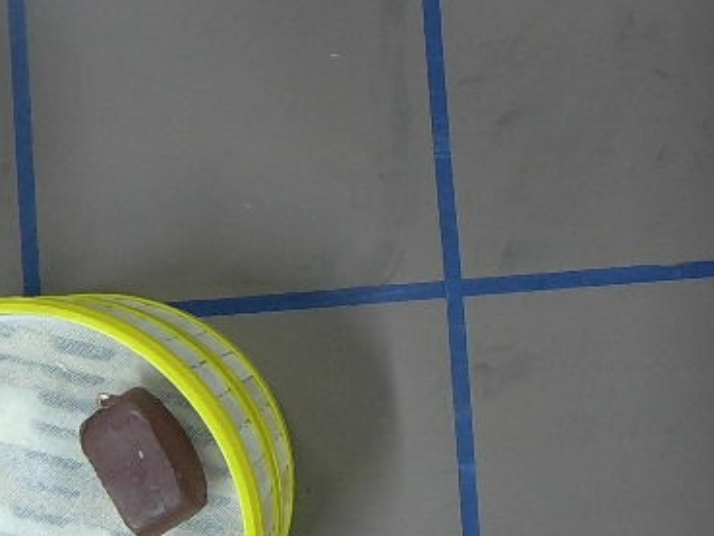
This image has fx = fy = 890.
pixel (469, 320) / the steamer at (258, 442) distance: 145 millimetres
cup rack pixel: No cup rack in this image
